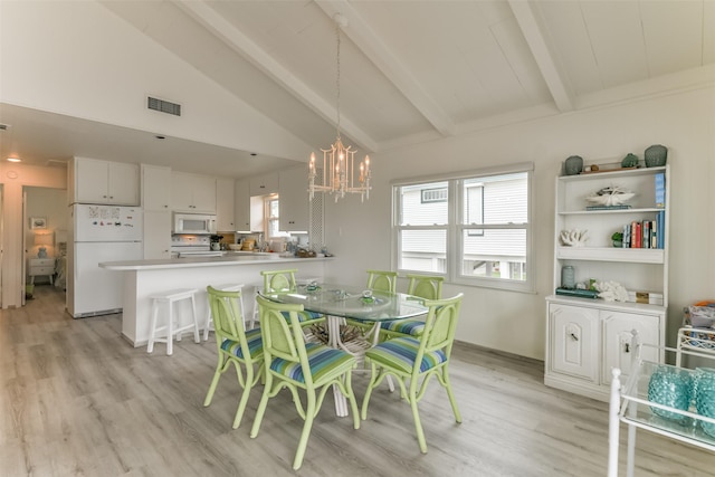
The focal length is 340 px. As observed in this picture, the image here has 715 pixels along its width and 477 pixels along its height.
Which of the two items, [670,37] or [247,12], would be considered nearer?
[670,37]

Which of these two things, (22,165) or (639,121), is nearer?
(639,121)

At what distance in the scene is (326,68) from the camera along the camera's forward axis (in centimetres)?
371

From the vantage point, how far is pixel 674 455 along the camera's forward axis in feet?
6.65

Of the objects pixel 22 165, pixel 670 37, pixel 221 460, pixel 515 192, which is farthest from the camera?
pixel 22 165

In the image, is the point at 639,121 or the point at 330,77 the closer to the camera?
the point at 639,121

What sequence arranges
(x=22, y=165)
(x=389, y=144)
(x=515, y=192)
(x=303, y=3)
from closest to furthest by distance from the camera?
(x=303, y=3)
(x=515, y=192)
(x=389, y=144)
(x=22, y=165)

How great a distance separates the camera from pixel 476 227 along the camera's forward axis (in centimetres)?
392

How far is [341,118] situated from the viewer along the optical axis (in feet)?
14.6

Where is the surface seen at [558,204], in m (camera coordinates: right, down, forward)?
(1.84, -0.31, 3.13)

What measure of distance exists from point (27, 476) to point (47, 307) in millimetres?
5412

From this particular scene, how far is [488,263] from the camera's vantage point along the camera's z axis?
153 inches

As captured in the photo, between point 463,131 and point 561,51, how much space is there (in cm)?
130

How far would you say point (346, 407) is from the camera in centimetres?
251

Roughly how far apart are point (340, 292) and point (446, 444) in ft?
4.92

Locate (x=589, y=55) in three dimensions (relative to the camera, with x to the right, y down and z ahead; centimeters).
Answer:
(187, -148, 275)

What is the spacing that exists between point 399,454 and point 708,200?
2943mm

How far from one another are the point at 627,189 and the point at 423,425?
260 cm

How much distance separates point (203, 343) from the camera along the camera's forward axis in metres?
4.05

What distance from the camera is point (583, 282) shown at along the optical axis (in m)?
3.18

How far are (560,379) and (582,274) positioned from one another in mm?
986

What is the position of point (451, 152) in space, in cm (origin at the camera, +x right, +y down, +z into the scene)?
(113, -103, 410)

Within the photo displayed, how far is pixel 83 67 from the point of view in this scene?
3.54m
